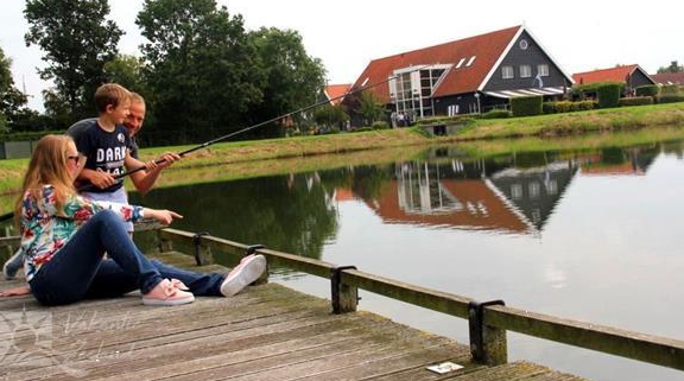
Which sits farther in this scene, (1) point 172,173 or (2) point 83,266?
(1) point 172,173

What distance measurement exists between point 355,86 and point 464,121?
2501 centimetres

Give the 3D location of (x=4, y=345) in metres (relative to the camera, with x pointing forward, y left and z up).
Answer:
(3.87, 1.82, -0.84)

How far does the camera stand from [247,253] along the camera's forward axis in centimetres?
514

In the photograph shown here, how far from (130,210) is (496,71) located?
5089 cm

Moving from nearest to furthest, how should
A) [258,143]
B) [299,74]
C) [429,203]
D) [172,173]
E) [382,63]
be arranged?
[429,203], [172,173], [258,143], [299,74], [382,63]

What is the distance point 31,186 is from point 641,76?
60.4m

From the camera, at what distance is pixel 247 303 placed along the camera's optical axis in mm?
4587

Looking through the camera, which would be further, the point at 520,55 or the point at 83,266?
the point at 520,55

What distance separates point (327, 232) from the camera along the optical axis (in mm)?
11792

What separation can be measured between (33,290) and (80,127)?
1.09 m

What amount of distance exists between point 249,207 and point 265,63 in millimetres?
36597

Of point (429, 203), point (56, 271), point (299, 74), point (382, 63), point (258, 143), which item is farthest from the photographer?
point (382, 63)

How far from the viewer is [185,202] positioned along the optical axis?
19216mm

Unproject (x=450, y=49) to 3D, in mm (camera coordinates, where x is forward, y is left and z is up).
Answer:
(59676, -9000, 11708)

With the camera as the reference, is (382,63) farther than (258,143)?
Yes

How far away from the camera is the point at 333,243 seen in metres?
10.5

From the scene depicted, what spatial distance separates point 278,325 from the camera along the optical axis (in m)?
3.97

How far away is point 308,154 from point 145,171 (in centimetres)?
3724

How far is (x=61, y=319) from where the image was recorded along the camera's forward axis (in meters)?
4.28

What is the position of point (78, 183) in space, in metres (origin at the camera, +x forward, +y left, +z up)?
(4.82, 1.76, 0.05)

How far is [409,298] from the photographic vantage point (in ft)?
11.7

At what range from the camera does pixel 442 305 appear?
11.0ft
